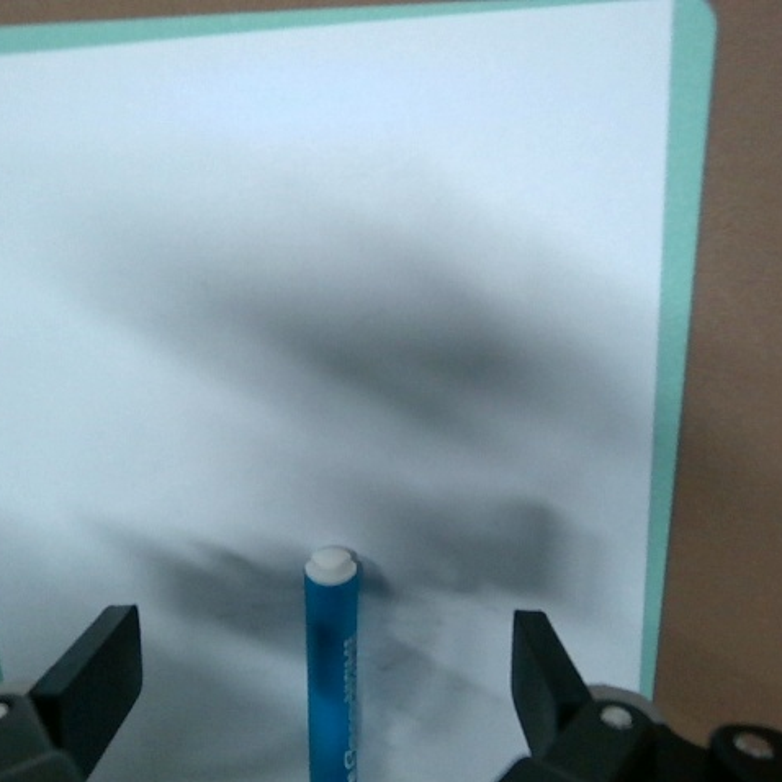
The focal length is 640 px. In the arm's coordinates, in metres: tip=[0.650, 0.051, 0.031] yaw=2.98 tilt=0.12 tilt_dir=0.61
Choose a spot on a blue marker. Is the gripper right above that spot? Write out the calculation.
Blue marker: pixel (331, 571)
Spot straight below the gripper: (341, 588)
Error right in the image ≈ -0.003 m
Error up in the image ≈ 0.002 m
Image right, in the arm's axes = (cos(yaw), sin(yaw)) = (cos(2.98), sin(2.98)) = (-0.987, 0.161)
Image up, in the arm's axes = (-sin(yaw), cos(yaw)) = (-0.161, -0.987)
Move = error right · image right + error up · image up = -0.003 · (-0.987, 0.161) + 0.002 · (-0.161, -0.987) = (0.003, -0.002) m
Goal = tip + move = (0.650, 0.051) + (0.003, -0.002) = (0.653, 0.049) m
Length of the move = √(0.003² + (-0.002)²) = 0.004 m
Lined up (within 0.02 m)? 0.004 < 0.02, so yes
